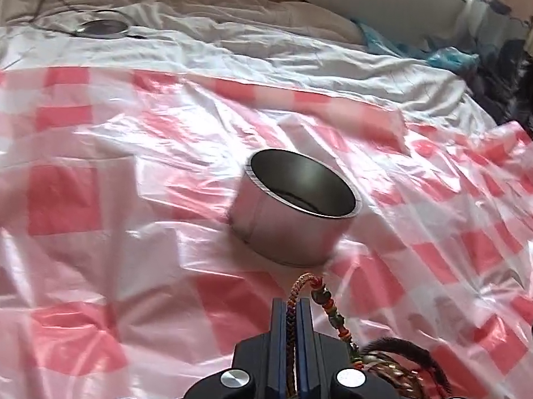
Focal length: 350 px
**Check whether the width of the metal tin seen at 291,209 is under 20 cm.
[A] No [B] Yes**
[B] Yes

**In this picture, how far from the camera is the crinkled red-and-white checked plastic sheet seen at 39,260?
[A] 8.9 cm [B] 80.8 cm [C] 18.6 cm [D] 38.7 cm**
[C] 18.6 cm

**Give the depth of the metal tin seen at 291,209 relative to the camera.
[A] 23.9 cm [B] 238.8 cm [C] 51.4 cm [D] 110.8 cm**
[A] 23.9 cm

